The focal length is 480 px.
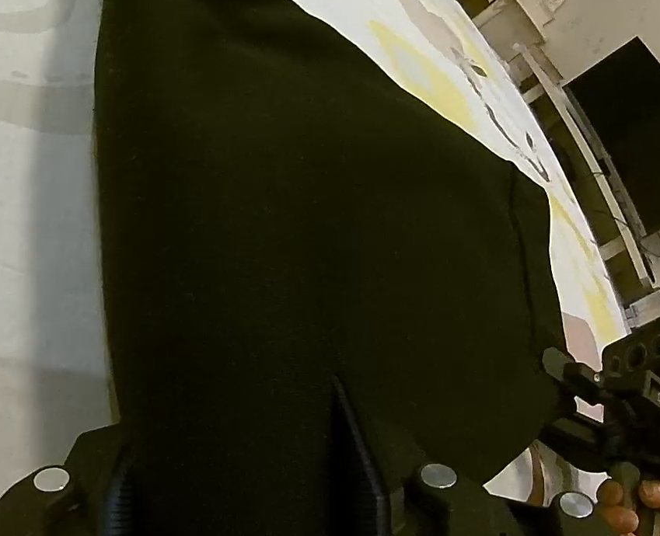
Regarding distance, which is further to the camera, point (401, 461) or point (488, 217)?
point (488, 217)

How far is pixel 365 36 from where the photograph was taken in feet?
1.358

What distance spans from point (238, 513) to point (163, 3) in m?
0.139

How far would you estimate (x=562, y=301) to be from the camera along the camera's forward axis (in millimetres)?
510

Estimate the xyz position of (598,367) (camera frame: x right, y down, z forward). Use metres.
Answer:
(0.361, 0.127, 0.551)

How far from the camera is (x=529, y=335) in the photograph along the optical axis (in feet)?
0.778

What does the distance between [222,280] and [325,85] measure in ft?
0.358

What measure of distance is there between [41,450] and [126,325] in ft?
0.139

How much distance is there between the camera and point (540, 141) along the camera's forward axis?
994mm

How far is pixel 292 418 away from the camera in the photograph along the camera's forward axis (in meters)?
0.090

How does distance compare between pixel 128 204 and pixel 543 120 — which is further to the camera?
pixel 543 120

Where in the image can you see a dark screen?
(653, 137)

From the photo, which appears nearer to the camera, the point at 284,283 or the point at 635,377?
the point at 284,283

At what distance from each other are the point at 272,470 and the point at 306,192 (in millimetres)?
73

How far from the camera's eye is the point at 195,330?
8.6cm

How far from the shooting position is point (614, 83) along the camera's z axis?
1.867 metres

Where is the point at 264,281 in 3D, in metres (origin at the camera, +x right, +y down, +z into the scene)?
(-0.014, 0.003, 0.099)

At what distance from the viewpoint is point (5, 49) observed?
128 mm
